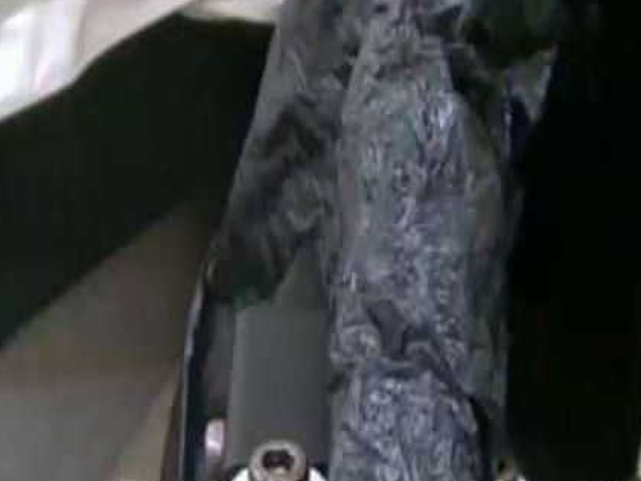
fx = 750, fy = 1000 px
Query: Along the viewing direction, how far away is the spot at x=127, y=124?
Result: 21.7 inches
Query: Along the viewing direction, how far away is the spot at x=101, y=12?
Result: 17.2 inches
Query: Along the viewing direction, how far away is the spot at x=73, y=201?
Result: 20.2 inches
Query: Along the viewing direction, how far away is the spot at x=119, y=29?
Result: 17.8 inches
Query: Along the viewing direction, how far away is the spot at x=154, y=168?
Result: 23.6 inches
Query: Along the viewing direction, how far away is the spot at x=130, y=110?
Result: 21.8 inches
